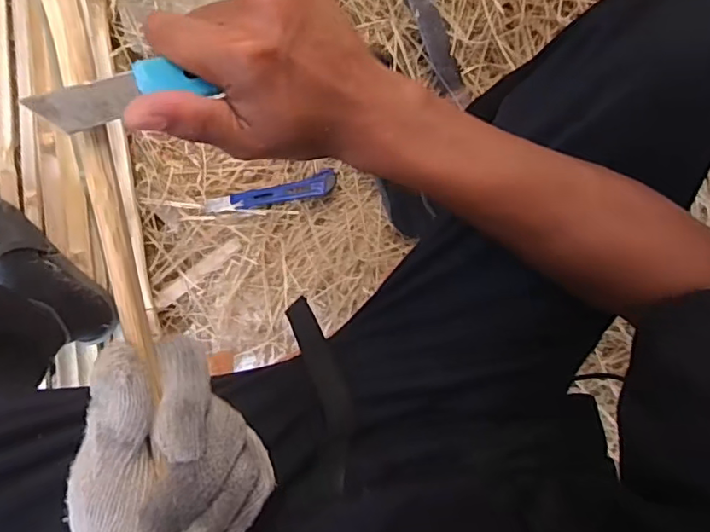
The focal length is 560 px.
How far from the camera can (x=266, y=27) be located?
0.241 metres

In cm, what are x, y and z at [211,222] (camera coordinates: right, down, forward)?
(-19.6, -6.0, 77.1)

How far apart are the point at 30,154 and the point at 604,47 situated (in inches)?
27.54

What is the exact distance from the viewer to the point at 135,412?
9.26 inches

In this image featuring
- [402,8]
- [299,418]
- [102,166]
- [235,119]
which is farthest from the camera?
[402,8]

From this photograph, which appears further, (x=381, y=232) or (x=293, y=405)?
(x=381, y=232)

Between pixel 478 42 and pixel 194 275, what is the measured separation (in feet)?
1.617

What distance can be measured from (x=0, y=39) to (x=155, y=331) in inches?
16.74

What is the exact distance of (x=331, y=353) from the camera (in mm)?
465

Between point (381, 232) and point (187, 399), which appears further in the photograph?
point (381, 232)

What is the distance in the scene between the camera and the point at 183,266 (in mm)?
780

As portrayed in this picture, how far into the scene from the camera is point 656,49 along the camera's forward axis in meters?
0.345

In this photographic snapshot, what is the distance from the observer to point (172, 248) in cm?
78.3

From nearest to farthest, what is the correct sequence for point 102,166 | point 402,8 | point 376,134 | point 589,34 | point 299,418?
1. point 102,166
2. point 376,134
3. point 589,34
4. point 299,418
5. point 402,8

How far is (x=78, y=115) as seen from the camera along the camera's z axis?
0.707ft

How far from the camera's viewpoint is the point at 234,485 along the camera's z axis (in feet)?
0.856

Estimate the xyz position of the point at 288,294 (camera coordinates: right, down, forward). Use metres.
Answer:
(-0.093, 0.040, 0.795)

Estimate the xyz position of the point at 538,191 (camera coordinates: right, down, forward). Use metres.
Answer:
(0.101, -0.041, 0.310)

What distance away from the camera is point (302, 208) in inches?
30.01

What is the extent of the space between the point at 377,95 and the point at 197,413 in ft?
0.576

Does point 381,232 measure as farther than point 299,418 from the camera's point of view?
Yes

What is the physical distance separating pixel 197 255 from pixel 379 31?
383 millimetres

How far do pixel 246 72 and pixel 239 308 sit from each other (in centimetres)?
60.1
